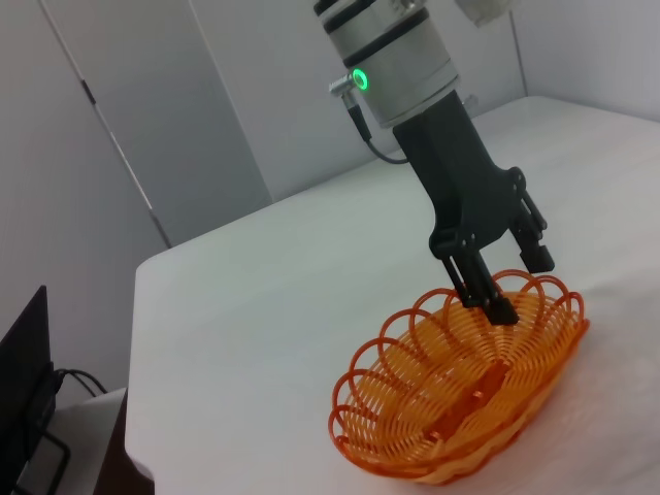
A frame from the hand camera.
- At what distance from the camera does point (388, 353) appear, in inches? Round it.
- 17 inches, roughly.
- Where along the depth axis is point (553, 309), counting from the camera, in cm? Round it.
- Approximately 40 centimeters.
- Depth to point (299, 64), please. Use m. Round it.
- 0.81 meters from the camera.
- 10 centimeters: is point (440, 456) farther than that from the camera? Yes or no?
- Yes
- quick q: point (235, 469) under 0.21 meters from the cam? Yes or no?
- No
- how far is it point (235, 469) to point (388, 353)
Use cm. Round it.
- About 13 centimeters, straight-line.
